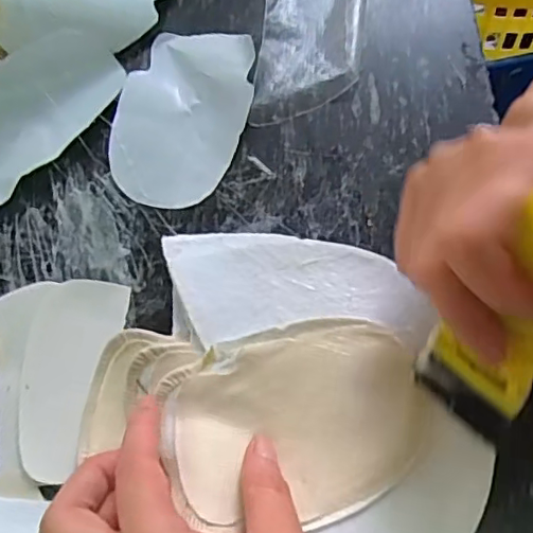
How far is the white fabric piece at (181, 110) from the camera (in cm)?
33.2
